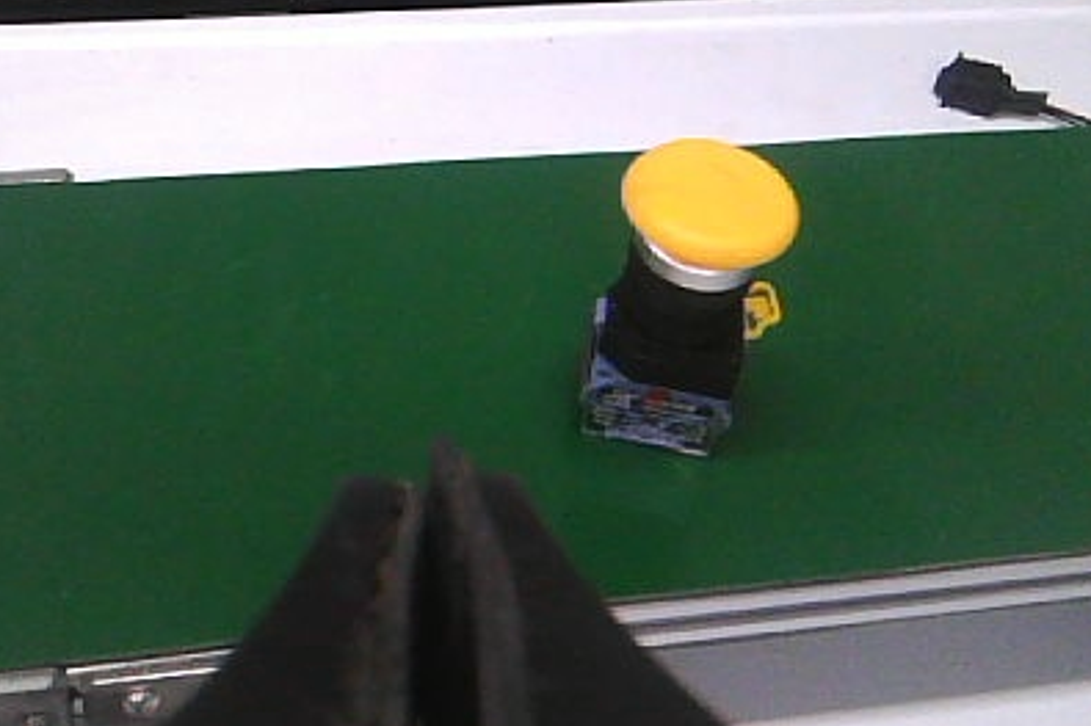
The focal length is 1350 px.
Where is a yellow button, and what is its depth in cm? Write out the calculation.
Position in the image: (700, 197)
Endpoints: (625, 204), (796, 204)
Size in pixels = 796 - 625 = 171 px
Real size: about 3.6 cm
Depth = focal length * real size / size in pixels = 1350 * 3.6 / 171 = 28.4 cm
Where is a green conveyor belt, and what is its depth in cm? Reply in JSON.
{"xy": [53, 423], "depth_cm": 32.7}
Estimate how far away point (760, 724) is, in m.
0.36
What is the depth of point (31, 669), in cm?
28.3
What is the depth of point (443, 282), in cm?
36.9
